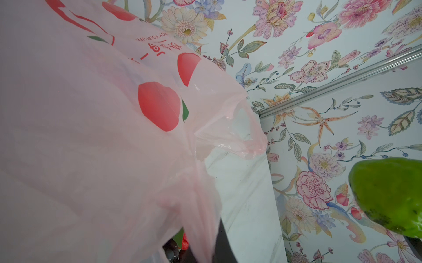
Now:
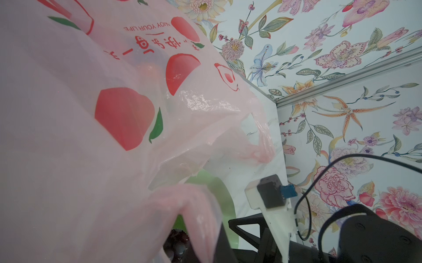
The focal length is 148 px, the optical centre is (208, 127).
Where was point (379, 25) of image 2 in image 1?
[337, 48]
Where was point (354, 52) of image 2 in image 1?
[320, 69]
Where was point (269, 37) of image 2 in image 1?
[247, 57]
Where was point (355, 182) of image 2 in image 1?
[331, 184]
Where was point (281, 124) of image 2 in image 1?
[264, 134]
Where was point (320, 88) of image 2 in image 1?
[296, 100]
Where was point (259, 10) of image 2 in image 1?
[237, 35]
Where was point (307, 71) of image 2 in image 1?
[283, 85]
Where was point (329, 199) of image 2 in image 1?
[311, 202]
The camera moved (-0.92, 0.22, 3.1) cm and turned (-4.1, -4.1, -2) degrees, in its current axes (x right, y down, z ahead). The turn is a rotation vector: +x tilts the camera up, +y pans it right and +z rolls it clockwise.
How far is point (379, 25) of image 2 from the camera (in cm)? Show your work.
Same point in image 1: (337, 48)
Lens distortion: small, but non-square pixels can throw off triangulation
Depth ≈ 46.4 cm
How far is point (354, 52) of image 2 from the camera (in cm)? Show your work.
Same point in image 1: (320, 69)
Lens distortion: small
With the camera's turn undone = (320, 69) rotated by (4.1, 4.1, 2) degrees = (344, 57)
Disparity in x = 344 - 354 = -10 px
Pixels from centre = 344 - 208 = 136 px
Depth = (focal length × move right - pixels from centre × move ahead) / disparity = (148 × (-0.92) - 136 × 3.1) / (-10) = (-136.16 - 421.6) / (-10) = -557.76 / (-10) = 55.8 cm
